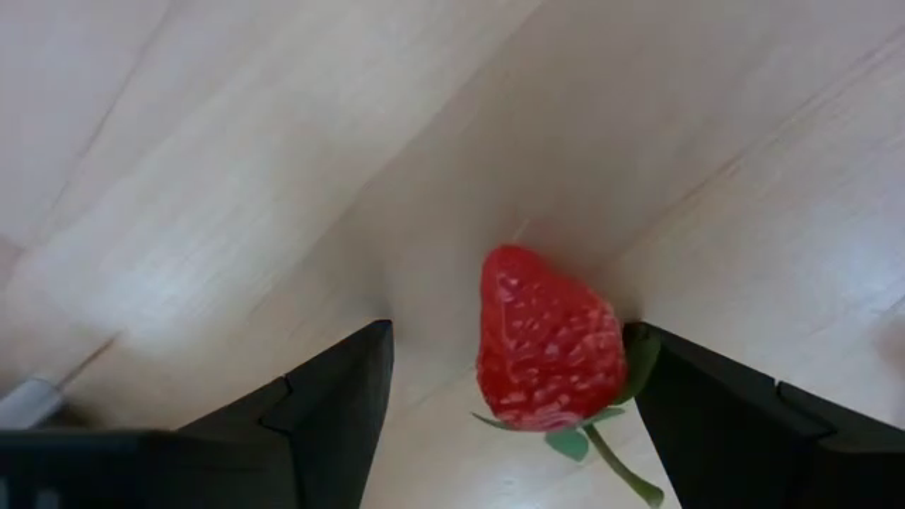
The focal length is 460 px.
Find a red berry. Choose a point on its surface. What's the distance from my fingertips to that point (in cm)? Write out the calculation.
Where the fingertips would meet: at (498, 338), depth ≈ 11.0 cm
Red berry: at (552, 358), depth ≈ 8.5 cm
Forward = object depth - fingertip depth = 8.5 - 11.0 = -2.5 cm
Right of the fingertips ≈ 0.8 cm
Down from the fingertips ≈ 0.0 cm
Straight-line distance = sqrt(forward^2 + right^2 + down^2) = sqrt((-2.5)^2 + 0.8^2 + 0.0^2) = 2.6 cm
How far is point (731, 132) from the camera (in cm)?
8.8
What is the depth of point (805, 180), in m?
0.091
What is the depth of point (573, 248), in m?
0.099
